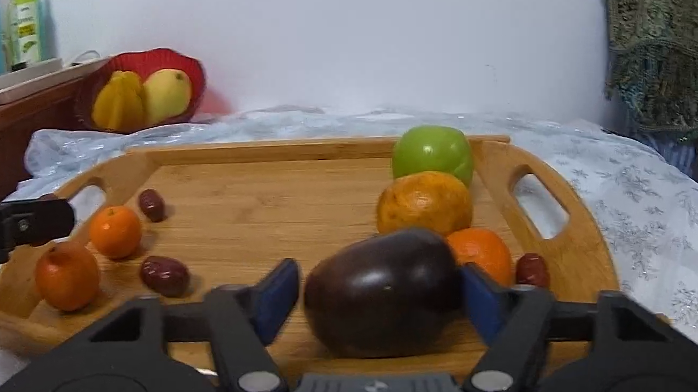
> What distance separates the dark purple fruit at <383, 297> from the camera? Say it as you would aloud.
twelve centimetres
> Determine the distance from the green apple at <428, 147> to the patterned cloth at <683, 12>. Say it as you would aloud.
fifty-seven centimetres
> What's the grasp width for the dark purple fruit at <383, 297>? Say it as you would aloud.
five centimetres
> Let me know the depth of the green apple. Say it as you would aloud.
twenty-six centimetres
